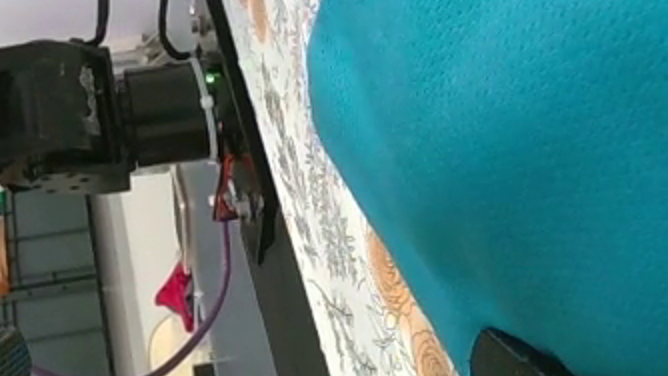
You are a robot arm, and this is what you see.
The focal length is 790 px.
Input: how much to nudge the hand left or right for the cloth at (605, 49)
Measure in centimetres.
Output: right by 3.8 centimetres
